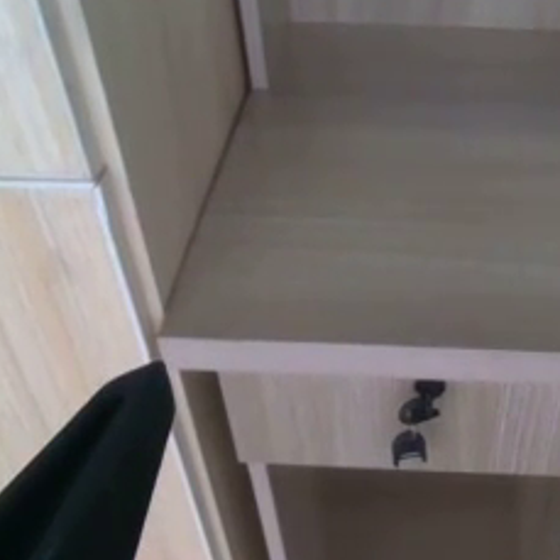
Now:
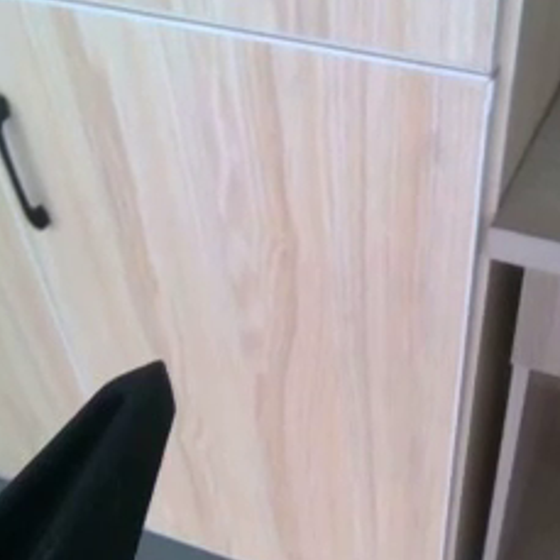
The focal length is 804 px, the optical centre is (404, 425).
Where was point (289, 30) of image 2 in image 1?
out of view
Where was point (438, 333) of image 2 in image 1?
hidden
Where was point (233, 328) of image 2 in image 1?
out of view
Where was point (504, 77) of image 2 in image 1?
[115, 175]
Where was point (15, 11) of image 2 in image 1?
out of view
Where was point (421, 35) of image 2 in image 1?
out of view
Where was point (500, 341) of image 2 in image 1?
[228, 433]
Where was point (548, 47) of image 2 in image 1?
[182, 117]
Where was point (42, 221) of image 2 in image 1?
out of view
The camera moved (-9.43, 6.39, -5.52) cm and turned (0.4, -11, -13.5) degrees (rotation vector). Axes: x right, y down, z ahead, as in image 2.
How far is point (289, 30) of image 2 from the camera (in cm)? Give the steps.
Same point in image 1: out of view, so can't triangulate
Depth by eye ≈ 48.5 cm
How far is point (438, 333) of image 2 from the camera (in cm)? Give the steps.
Same point in image 1: hidden, so can't triangulate
Depth by eye ≈ 62.2 cm
